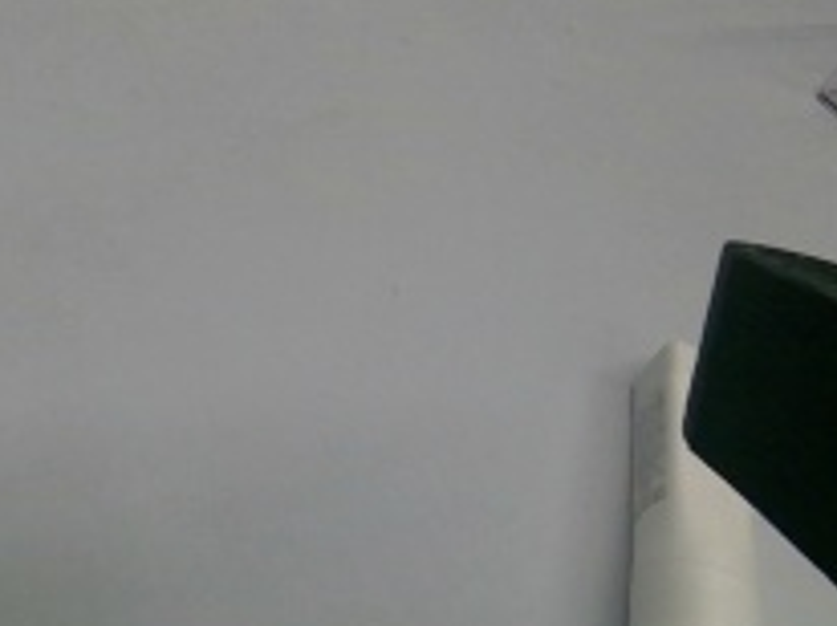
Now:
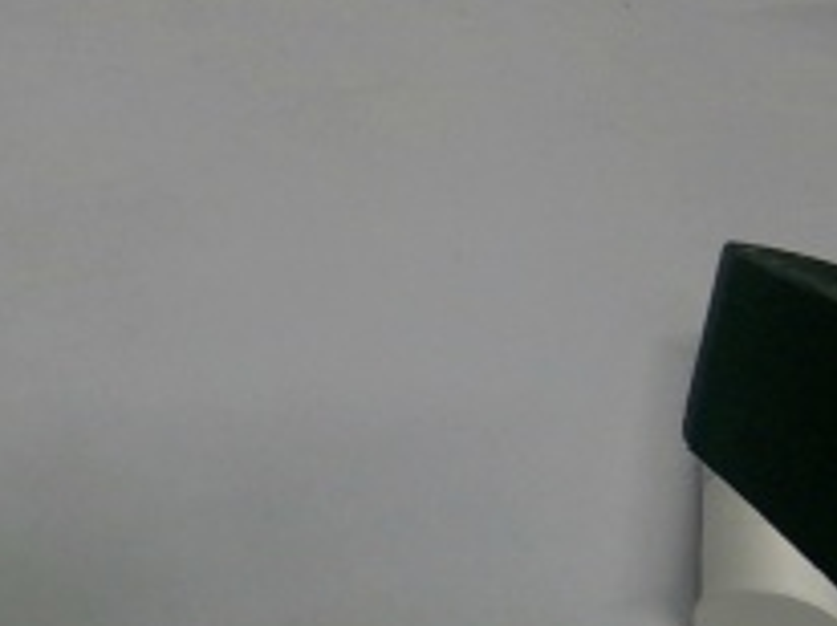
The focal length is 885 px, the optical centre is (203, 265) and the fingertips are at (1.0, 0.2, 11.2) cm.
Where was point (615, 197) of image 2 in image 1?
[562, 221]
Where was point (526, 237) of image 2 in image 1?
[472, 264]
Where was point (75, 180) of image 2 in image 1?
[17, 213]
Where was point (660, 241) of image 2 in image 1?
[605, 266]
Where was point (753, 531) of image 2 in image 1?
[679, 569]
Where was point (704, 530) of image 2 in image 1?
[634, 568]
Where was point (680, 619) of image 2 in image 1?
out of view
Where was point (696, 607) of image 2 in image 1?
out of view
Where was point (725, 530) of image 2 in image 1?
[652, 569]
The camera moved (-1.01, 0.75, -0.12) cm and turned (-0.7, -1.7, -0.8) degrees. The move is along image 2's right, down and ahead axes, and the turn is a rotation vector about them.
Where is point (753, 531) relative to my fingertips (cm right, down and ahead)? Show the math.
Match in image 1: (679, 569)
Lens distortion: small
Corrected for the turn = (679, 569) rotated by (0.7, 1.7, 0.8) degrees = (707, 569)
Shift in x = 707 - 753 = -46 px
Pixels from centre = 707 - 203 = 504 px
Depth = (focal length × move right - pixels from centre × move ahead) / shift = (885 × (-1.01) - 504 × (-0.12)) / (-46) = (-893.85 - (-60.48)) / (-46) = -833.37 / (-46) = 18.1 cm
Right of the camera ≈ 11.4 cm
Down from the camera ≈ 5.5 cm
From the fingertips = (right, down, depth) - fingertips = (11.4, 5.5, 18.1) - (1.0, 0.2, 11.2) = (10.4, 5.3, 6.9) cm
Between the fingers? no
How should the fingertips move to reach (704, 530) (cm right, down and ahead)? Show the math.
Match in image 1: (634, 568)
Lens distortion: small
Corrected for the turn = (634, 568) rotated by (0.7, 1.7, 0.8) degrees = (661, 567)
Shift in x = 661 - 704 = -43 px
Pixels from centre = 661 - 203 = 458 px
Depth = (focal length × move right - pixels from centre × move ahead) / shift = (885 × (-1.01) - 458 × (-0.12)) / (-43) = (-893.85 - (-54.96)) / (-43) = -838.89 / (-43) = 19.5 cm
Right of the camera ≈ 11.2 cm
Down from the camera ≈ 5.9 cm
From the fingertips = (right, down, depth) - fingertips = (11.2, 5.9, 19.5) - (1.0, 0.2, 11.2) = (10.2, 5.7, 8.3) cm
Between the fingers? no
